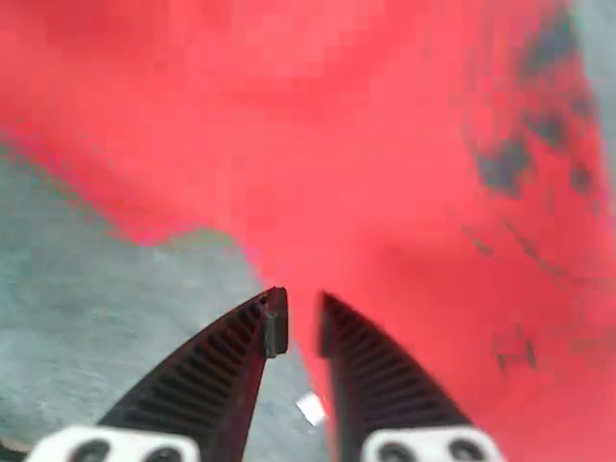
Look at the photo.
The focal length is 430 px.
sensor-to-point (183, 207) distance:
0.183 meters
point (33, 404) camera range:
0.231 meters
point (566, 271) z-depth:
0.197 meters
